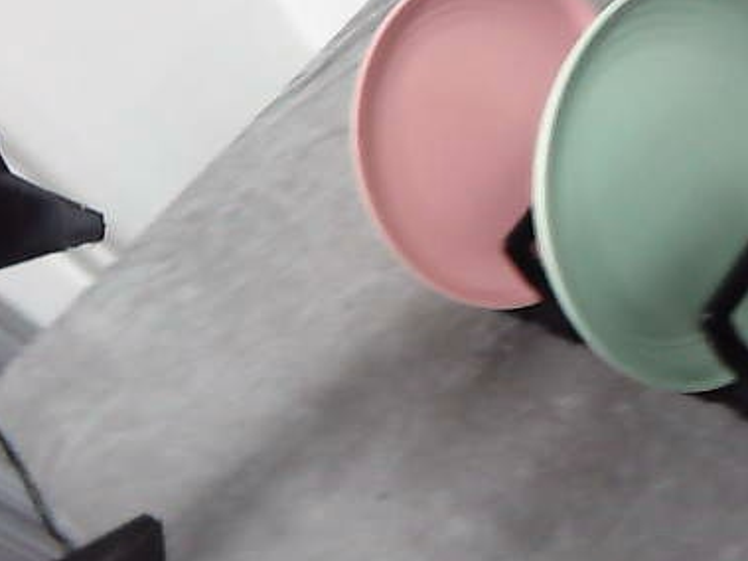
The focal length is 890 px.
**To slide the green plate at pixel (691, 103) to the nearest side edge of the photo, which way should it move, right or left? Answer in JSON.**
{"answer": "right"}

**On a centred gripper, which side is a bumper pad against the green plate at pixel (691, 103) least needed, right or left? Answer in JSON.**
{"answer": "left"}

